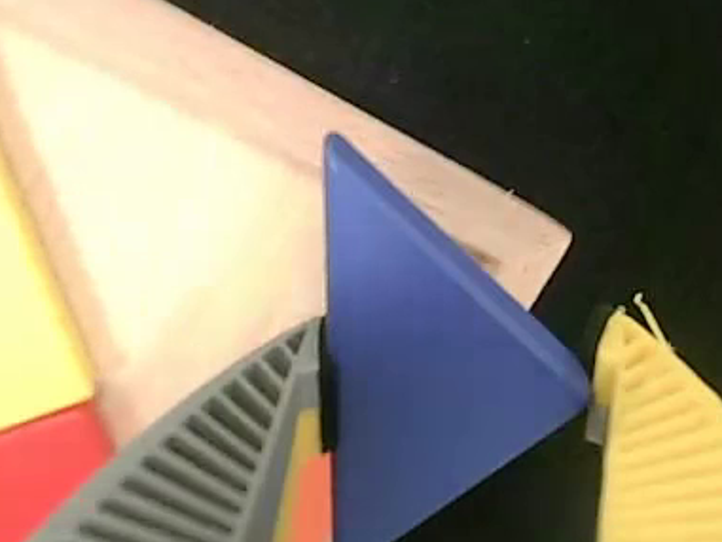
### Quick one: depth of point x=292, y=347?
Approximately 5 inches.

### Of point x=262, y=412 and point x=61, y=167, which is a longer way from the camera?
Point x=61, y=167.

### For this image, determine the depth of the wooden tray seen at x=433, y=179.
Estimated at 6 inches.

